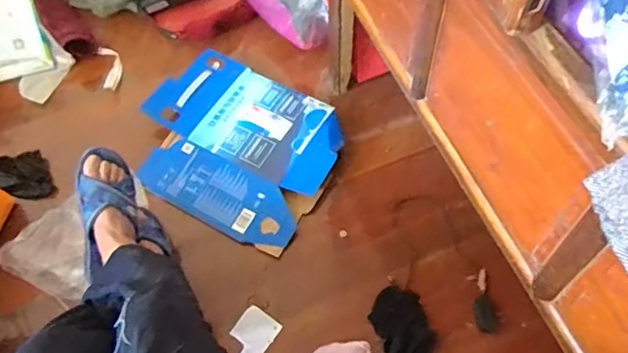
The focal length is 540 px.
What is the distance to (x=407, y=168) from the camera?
1.114 metres

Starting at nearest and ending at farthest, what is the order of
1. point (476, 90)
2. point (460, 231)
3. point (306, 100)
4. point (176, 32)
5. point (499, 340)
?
point (476, 90) → point (499, 340) → point (460, 231) → point (306, 100) → point (176, 32)

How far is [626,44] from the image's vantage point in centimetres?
41.4

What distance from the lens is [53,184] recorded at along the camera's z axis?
1.111m

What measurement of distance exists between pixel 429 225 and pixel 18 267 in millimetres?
761

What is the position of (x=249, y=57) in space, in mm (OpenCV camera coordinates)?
(-168, -308, 1400)

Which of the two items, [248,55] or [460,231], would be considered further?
[248,55]

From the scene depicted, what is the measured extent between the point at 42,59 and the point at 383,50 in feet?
2.773

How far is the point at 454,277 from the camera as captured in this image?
3.259 ft

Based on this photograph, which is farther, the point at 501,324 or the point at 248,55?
the point at 248,55

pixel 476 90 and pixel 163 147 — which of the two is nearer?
pixel 476 90

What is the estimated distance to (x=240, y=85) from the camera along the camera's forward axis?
3.893 ft

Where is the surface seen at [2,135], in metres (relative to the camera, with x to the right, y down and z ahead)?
(-0.693, -0.091, 1.191)

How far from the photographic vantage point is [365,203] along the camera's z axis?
1.062 m

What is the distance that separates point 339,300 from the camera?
96.9 cm

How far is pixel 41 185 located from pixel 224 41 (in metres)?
0.552

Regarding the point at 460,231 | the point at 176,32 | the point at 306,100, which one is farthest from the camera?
the point at 176,32

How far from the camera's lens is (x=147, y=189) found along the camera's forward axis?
1073 mm

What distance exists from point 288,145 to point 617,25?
74.0 cm

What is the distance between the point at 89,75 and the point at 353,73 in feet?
2.024

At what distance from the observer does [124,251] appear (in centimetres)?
77.8

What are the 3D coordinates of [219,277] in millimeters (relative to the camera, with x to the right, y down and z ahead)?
(-177, 190, 1006)

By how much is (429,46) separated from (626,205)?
0.367m
